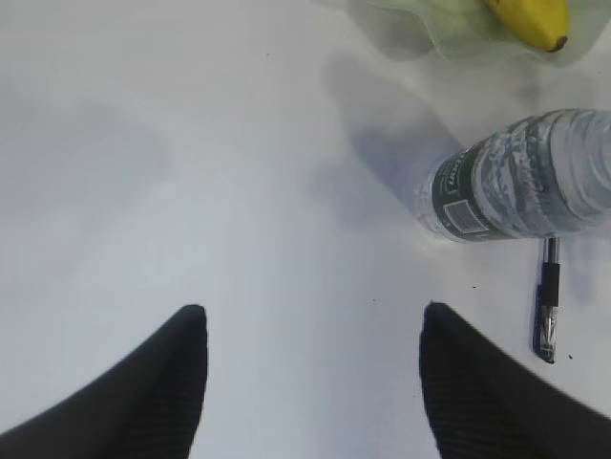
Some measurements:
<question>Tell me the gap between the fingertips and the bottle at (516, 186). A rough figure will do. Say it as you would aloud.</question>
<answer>Fourteen centimetres</answer>
